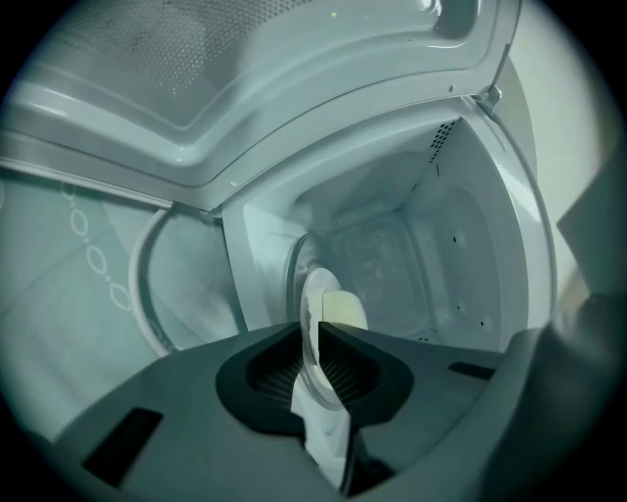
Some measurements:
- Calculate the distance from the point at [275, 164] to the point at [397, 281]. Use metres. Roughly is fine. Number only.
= 0.31
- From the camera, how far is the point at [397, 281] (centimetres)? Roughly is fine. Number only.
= 28
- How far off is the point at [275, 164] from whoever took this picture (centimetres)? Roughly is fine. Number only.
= 9
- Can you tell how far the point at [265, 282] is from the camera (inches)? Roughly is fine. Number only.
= 5
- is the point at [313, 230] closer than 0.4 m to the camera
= yes
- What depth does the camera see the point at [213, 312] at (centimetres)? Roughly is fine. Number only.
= 11
